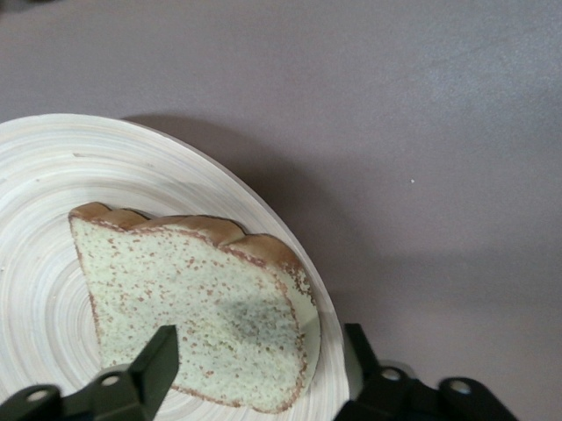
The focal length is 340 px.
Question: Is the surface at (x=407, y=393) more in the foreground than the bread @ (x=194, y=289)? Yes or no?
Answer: Yes.

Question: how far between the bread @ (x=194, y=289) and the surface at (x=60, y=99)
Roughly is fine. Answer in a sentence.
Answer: The estimated distance from the surface at (x=60, y=99) to the bread @ (x=194, y=289) is 16 cm.

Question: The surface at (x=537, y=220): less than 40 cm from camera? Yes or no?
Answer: Yes.

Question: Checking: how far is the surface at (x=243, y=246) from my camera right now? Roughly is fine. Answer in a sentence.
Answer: Along the camera's viewing axis, the surface at (x=243, y=246) is 14 cm out.

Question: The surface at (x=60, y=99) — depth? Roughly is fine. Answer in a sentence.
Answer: The z-distance from the camera to the surface at (x=60, y=99) is 22 cm.

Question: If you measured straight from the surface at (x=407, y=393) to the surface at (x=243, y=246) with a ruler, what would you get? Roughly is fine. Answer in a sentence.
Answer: The direct distance between the surface at (x=407, y=393) and the surface at (x=243, y=246) works out to 8 cm.

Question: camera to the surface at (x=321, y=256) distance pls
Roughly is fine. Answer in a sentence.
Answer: The surface at (x=321, y=256) appears at a camera distance of 20 cm.

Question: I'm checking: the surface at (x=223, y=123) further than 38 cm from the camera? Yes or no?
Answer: No.

